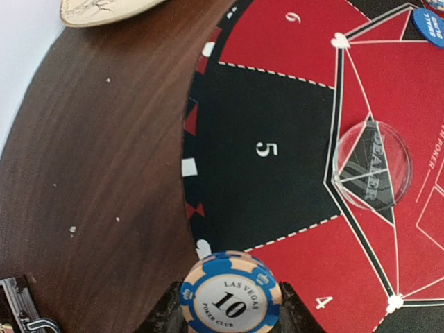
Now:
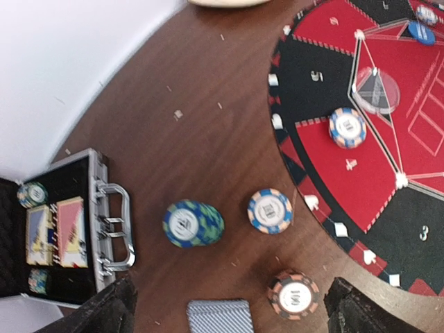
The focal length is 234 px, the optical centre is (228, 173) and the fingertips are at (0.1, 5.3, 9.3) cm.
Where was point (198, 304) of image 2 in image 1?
out of view
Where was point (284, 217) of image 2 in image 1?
out of view
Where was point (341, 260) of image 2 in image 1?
out of view
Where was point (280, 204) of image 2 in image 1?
out of view
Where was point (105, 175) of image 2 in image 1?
[30, 300]
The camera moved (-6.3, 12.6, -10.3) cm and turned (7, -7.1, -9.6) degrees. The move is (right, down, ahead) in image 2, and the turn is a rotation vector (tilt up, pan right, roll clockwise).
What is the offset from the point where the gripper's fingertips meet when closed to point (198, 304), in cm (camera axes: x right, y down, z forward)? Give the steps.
In image 1: out of view, so can't triangulate
Estimated depth ≈ 21.8 cm
Right of the camera ≈ -3.2 cm
Down from the camera ≈ 13.7 cm
From the fingertips = (right, down, depth) − fingertips = (-3.2, 13.7, 21.8) − (0.1, 5.3, 9.3) = (-3.3, 8.4, 12.5) cm
Between the fingers? no
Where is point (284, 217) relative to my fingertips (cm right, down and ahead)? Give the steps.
In image 1: out of view, so can't triangulate
Estimated depth ≈ 21.1 cm
Right of the camera ≈ 5.2 cm
Down from the camera ≈ 4.1 cm
From the fingertips = (right, down, depth) − fingertips = (5.2, 4.1, 21.1) − (0.1, 5.3, 9.3) = (5.1, -1.2, 11.8) cm
Between the fingers? no
